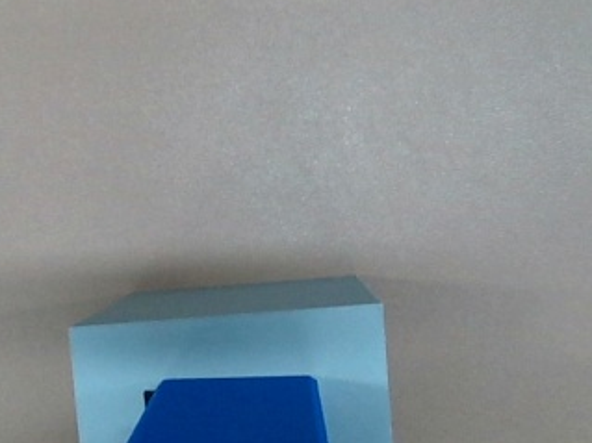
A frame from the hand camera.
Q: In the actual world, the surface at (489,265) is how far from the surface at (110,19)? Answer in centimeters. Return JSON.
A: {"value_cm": 17.5}
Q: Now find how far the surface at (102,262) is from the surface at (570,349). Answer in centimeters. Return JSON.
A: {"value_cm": 18.7}
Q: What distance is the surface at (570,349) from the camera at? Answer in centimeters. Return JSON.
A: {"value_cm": 28.2}
